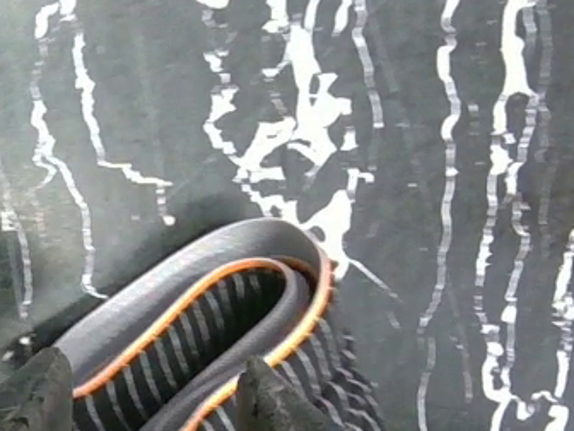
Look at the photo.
Estimate the depth separation of the point at (427, 214) relative to the point at (21, 223).
A) 4.1 in
B) 9.1 in
C) 1.9 in
A)
Now find how far the point at (21, 223) is from the point at (482, 214).
A) 5.2 in
B) 14.2 in
C) 7.2 in
D) 10.1 in
C)
Find the depth of the point at (94, 207).
A) 19.9 in
B) 6.8 in
C) 11.7 in
D) 4.0 in
B)
How far back from the lens is the point at (530, 428)?
A) 14.1 in
B) 6.7 in
C) 62.5 in
D) 29.7 in
A)
How far is the point at (482, 214) from me, looking through this camera?
A) 11.4 in
B) 20.1 in
C) 6.5 in
D) 3.7 in
A)
Depth reading at the point at (310, 324)?
A) 7.2 in
B) 12.8 in
A)
What's the depth to the point at (231, 161)?
A) 7.9 in
B) 11.7 in
A)
The point at (530, 428) is how far from the point at (231, 161)?
A) 6.4 in
B) 9.2 in
B)
